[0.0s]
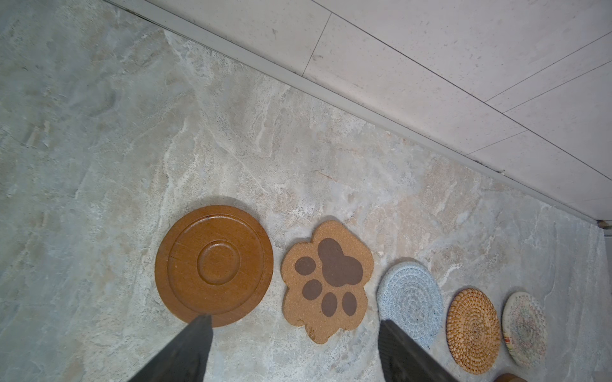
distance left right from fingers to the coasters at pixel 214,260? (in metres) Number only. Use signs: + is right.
-0.083
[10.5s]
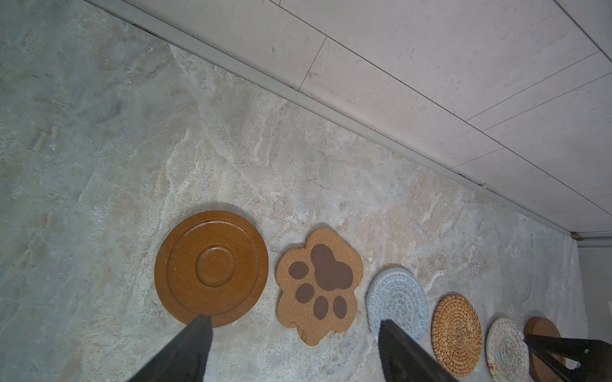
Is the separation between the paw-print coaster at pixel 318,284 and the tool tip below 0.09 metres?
no
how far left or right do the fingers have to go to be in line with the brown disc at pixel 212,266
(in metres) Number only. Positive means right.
-0.089
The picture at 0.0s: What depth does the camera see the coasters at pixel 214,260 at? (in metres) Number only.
0.214
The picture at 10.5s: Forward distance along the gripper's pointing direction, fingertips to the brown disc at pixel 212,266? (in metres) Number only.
0.107
